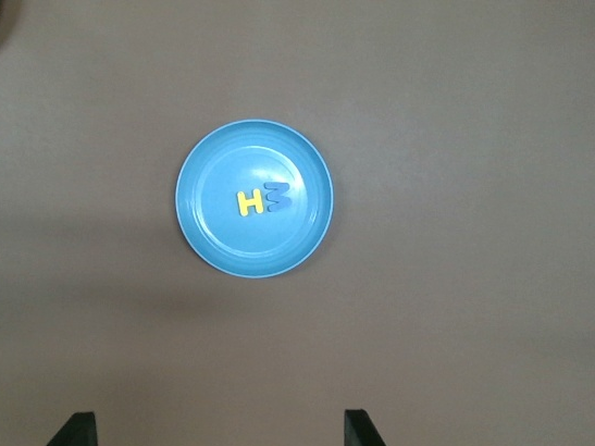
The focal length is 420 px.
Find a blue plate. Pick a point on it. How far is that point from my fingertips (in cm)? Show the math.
Where the fingertips would meet: at (221, 416), depth: about 16.4 cm
Blue plate: at (255, 193), depth: about 54.3 cm
Ahead = object depth - fingertip depth = 54.3 - 16.4 = 37.9 cm
Right of the fingertips: about 1.8 cm
Down from the fingertips: about -15.0 cm
Total distance = sqrt(ahead^2 + right^2 + down^2) = sqrt(37.9^2 + 1.8^2 + (-15.0)^2) = 40.8 cm
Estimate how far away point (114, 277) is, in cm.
57.9
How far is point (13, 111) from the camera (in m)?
0.55
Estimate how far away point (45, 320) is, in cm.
59.3
